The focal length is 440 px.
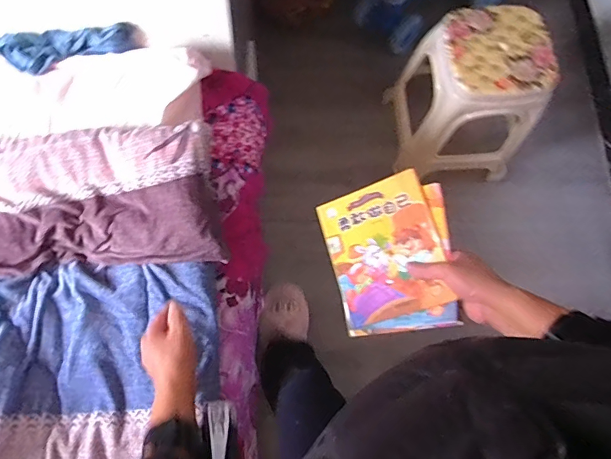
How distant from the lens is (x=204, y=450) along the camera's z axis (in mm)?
455

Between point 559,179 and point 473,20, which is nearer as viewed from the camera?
point 473,20

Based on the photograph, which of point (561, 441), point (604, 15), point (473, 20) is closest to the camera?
point (561, 441)

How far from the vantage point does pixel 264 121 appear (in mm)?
1172

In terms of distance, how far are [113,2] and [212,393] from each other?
827mm

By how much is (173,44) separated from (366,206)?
0.63 metres

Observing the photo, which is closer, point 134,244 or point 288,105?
point 134,244

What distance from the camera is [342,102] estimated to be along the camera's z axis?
63.40 inches

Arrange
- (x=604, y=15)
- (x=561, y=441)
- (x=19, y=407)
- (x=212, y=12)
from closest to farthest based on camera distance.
(x=561, y=441) → (x=19, y=407) → (x=212, y=12) → (x=604, y=15)

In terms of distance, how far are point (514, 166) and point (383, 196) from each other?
1147 millimetres

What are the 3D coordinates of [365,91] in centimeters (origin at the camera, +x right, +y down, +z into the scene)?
(21.5, -50.5, 162.7)

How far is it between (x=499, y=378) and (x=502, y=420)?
0.04 metres

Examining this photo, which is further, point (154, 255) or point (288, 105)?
point (288, 105)

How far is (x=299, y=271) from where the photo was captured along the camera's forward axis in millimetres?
1449

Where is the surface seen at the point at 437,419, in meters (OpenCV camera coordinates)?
(0.074, 0.107, 0.257)

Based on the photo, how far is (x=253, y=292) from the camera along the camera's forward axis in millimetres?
1012

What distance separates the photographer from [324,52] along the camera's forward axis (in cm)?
159.5

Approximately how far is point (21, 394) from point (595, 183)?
5.685 ft

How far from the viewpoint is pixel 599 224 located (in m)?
1.51

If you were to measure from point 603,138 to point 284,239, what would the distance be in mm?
1111

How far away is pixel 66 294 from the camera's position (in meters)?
0.90

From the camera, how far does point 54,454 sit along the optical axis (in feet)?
2.55

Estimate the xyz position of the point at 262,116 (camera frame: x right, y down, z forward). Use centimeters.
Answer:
(-11.5, -30.0, 116.0)
